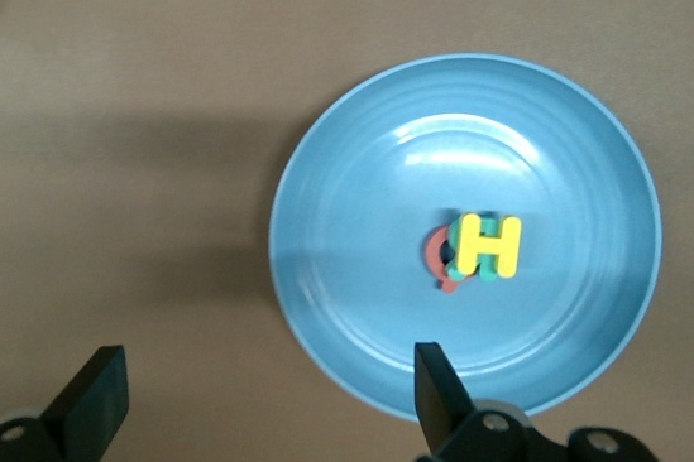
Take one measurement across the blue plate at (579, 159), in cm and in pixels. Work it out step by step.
Real size ≈ 19.6 cm
Edges: (270, 243), (661, 227)
Size in pixels = √((661 - 270)² + (243 - 227)²) = 391 px
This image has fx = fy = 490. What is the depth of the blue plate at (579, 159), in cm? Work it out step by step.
Depth = focal length × real size / size in pixels = 490 × 19.6 / 391 = 24.6 cm
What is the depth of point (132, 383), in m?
0.304
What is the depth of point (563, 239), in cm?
26.5
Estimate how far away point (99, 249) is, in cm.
29.7
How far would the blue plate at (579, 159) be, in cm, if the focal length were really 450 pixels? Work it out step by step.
Depth = focal length × real size / size in pixels = 450 × 19.6 / 391 = 22.6 cm
